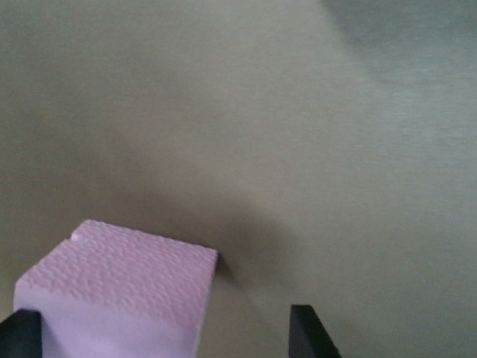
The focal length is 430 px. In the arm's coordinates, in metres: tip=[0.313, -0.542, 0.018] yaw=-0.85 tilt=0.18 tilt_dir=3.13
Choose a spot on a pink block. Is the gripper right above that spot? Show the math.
Pink block: pixel (126, 331)
Spot straight below the gripper: (165, 325)
Gap right in the picture ≈ -0.006 m
Gap up in the picture ≈ 0.017 m
Picture right, in the arm's axes = (cos(yaw), sin(yaw)) = (cos(-0.85), sin(-0.85)) = (0.660, -0.751)
Picture up, in the arm's axes = (-sin(yaw), cos(yaw)) = (0.751, 0.660)
Move = gap right × picture right + gap up × picture up = -0.006 × (0.660, -0.751) + 0.017 × (0.751, 0.660) = (0.009, 0.016) m
Target = tip + move = (0.313, -0.542) + (0.009, 0.016) = (0.322, -0.526) m
Distance to move = √(0.009² + 0.016²) = 0.018 m
Lined up (within 0.02 m)? 0.018 < 0.02, so yes
